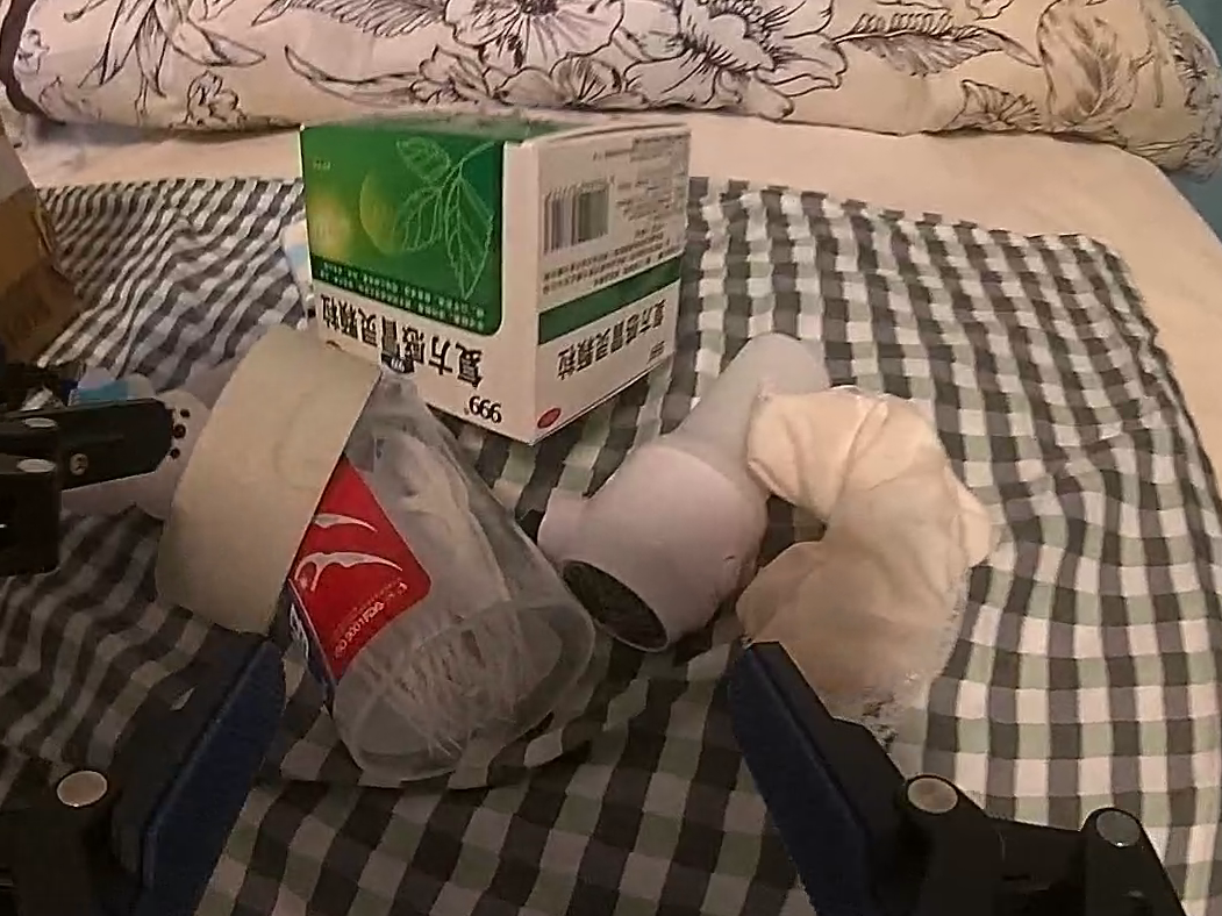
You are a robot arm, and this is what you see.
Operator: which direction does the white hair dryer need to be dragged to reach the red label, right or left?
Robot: Left.
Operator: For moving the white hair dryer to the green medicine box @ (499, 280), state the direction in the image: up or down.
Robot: Up.
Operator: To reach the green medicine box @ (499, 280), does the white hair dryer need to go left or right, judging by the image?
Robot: Left.
